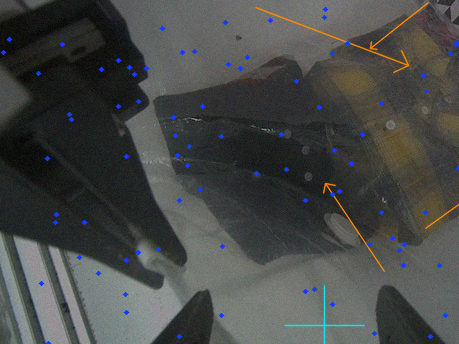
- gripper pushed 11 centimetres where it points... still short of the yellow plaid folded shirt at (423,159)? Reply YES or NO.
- YES
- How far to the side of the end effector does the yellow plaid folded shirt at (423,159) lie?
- From here, 20.9 centimetres to the right.
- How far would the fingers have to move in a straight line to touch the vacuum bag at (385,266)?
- roughly 33.5 centimetres
